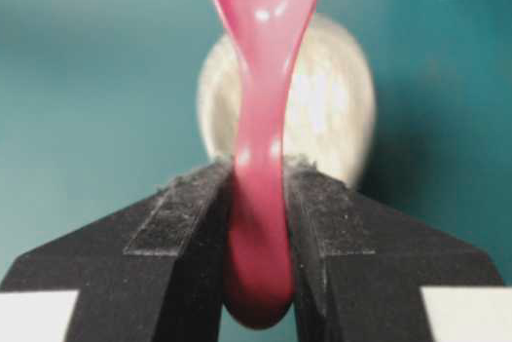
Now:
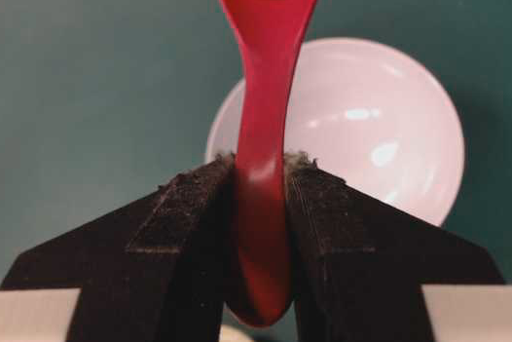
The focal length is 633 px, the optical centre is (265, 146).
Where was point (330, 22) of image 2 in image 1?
out of view
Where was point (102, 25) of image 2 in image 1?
out of view
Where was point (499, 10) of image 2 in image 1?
out of view
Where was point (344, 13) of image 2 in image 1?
out of view
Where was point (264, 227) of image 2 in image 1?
moved
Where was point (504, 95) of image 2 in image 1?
out of view
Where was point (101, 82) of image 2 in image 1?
out of view
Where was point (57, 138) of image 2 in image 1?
out of view
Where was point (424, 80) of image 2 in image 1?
out of view
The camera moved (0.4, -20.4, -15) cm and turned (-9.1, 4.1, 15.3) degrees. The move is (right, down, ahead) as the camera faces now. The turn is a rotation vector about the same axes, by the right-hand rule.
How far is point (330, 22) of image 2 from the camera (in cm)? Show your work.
In image 1: out of view, so can't triangulate
Estimated depth ≈ 50.0 cm
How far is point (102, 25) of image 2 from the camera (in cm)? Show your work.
In image 1: out of view, so can't triangulate
Estimated depth ≈ 55.9 cm
